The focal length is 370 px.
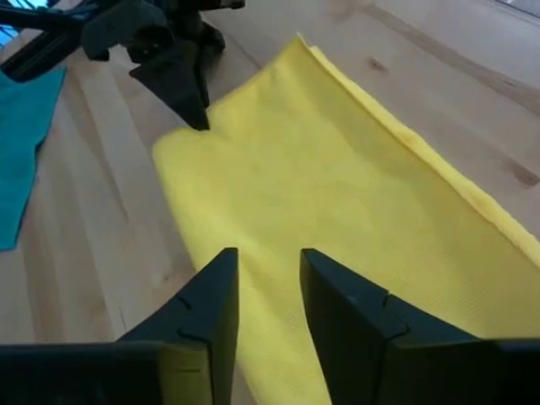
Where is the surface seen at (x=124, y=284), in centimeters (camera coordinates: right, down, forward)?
(-12.4, 6.9, 30.3)

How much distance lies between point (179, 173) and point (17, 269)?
0.198 meters

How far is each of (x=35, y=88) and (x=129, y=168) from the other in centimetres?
26.5

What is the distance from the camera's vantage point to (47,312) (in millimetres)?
316

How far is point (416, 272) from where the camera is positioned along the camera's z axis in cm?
24.1

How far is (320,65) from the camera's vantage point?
0.341 metres

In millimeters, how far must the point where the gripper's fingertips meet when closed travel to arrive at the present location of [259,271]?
167

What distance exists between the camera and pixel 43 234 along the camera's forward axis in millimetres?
364

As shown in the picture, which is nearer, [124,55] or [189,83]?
[189,83]

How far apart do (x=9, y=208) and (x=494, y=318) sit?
1.524 ft

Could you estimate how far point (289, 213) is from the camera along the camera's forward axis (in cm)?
28.6

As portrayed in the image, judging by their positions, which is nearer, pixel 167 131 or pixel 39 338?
pixel 39 338

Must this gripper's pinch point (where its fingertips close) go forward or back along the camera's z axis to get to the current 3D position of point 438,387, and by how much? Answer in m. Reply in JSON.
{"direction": "back", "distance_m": 0.061}

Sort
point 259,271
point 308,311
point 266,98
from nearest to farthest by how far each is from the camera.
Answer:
point 308,311 → point 259,271 → point 266,98

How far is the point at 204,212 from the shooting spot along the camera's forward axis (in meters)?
0.311

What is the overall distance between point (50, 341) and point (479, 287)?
0.330m

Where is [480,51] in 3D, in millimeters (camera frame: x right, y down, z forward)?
(166, -119, 298)

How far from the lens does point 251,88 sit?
358 millimetres

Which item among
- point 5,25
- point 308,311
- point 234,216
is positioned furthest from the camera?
point 5,25

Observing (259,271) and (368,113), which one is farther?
(368,113)

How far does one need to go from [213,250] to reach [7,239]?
0.255 meters

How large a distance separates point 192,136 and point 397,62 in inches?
7.70

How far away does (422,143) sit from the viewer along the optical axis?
279mm

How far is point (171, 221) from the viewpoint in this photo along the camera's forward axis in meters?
0.317

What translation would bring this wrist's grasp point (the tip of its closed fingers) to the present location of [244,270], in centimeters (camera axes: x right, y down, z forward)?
(-2.2, 3.3, 16.7)

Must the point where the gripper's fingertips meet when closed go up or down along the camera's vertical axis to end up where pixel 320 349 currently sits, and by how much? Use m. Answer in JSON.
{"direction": "down", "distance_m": 0.018}

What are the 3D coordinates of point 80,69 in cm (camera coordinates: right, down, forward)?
(-26.7, -18.8, 49.3)
